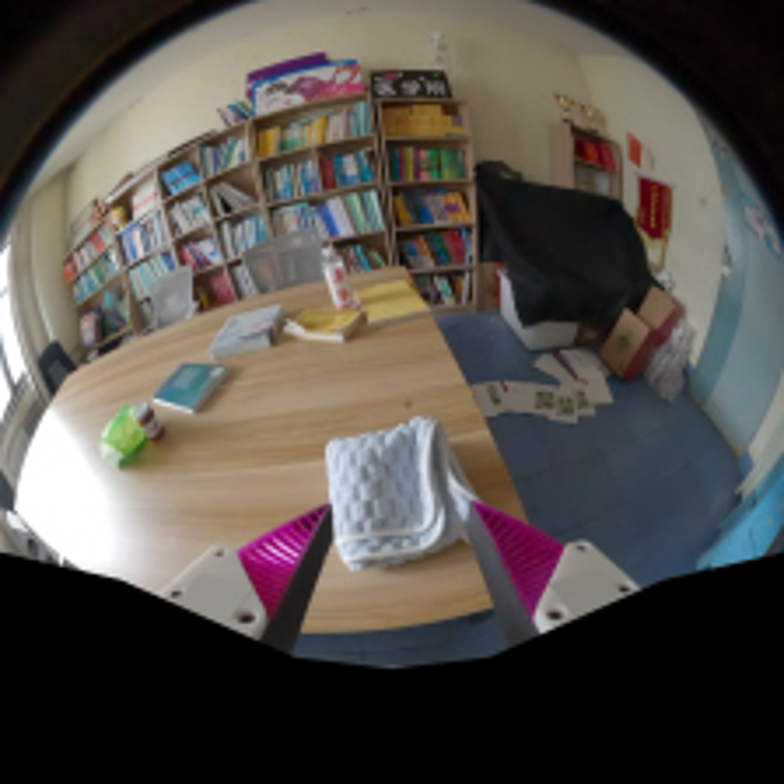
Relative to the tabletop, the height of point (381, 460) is 79 mm.
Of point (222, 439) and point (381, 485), point (381, 485) is higher.
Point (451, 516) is 54 mm above the tabletop.
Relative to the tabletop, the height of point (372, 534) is 46 mm.
